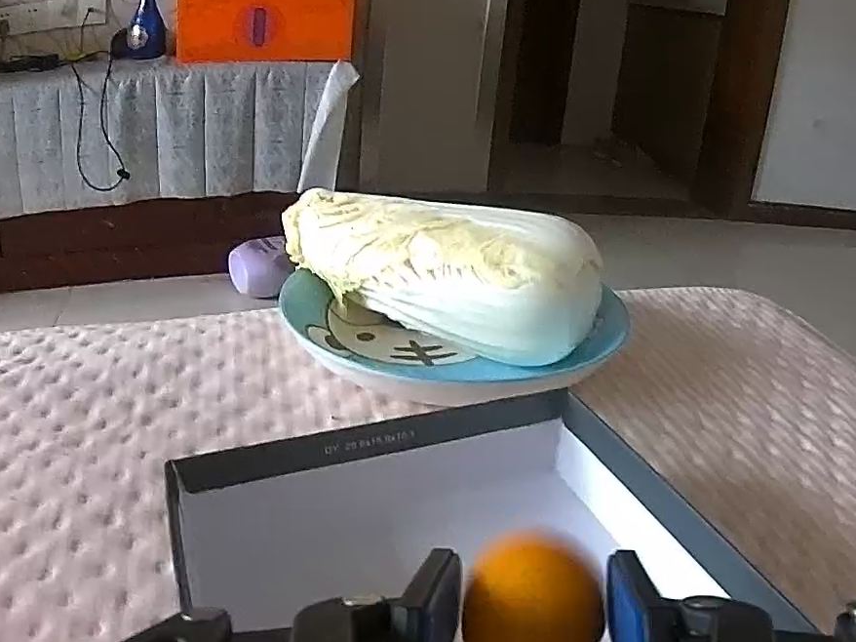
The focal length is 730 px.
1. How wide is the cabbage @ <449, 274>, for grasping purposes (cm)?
roughly 7.6 centimeters
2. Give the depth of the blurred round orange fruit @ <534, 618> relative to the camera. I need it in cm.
roughly 12.8 centimeters
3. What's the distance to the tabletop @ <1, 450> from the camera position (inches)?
roughly 11.5 inches
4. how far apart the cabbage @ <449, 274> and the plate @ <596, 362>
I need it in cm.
roughly 9.0 centimeters
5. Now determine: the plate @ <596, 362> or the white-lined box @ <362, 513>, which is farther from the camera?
the plate
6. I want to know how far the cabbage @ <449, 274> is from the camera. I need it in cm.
roughly 38.2 centimeters
